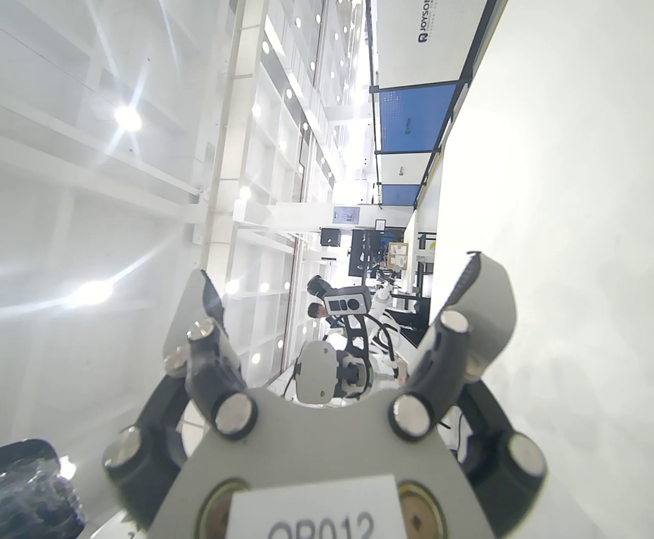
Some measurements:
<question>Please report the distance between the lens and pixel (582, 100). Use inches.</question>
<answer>7.4 inches.</answer>
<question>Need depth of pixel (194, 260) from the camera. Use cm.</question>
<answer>630.8 centimeters.</answer>
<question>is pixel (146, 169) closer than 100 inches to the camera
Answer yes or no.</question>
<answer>No.</answer>
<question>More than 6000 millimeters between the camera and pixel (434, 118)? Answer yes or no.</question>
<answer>No.</answer>
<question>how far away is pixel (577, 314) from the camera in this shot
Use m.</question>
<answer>0.171 meters.</answer>
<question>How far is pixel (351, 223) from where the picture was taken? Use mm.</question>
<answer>6188 millimeters.</answer>
